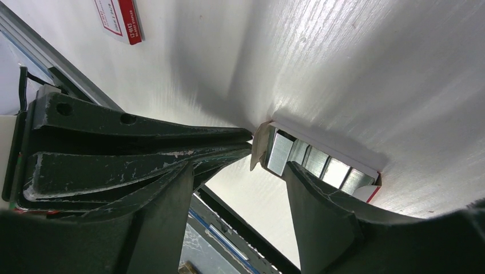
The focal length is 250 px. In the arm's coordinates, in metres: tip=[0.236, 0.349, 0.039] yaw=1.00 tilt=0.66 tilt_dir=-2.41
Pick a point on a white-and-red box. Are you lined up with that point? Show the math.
White-and-red box: pixel (116, 11)
Going straight down, the gripper lands at: (264, 140)
Offset right in the picture: about -0.124 m
Offset up in the picture: about 0.064 m
Picture right, in the arm's axes = (cos(yaw), sin(yaw)) = (cos(1.00), sin(1.00)) = (0.540, 0.841)
Picture up, in the arm's axes = (-sin(yaw), cos(yaw)) = (-0.841, 0.540)
Move = offset right * picture right + offset up * picture up = -0.124 * (0.540, 0.841) + 0.064 * (-0.841, 0.540) = (-0.121, -0.070) m
Target = tip + move = (0.236, 0.349) + (-0.121, -0.070) = (0.115, 0.279) m
Length of the move = sqrt((-0.121)^2 + (-0.070)^2) = 0.140 m
Lined up (within 0.02 m)? 0.140 >= 0.02, so no
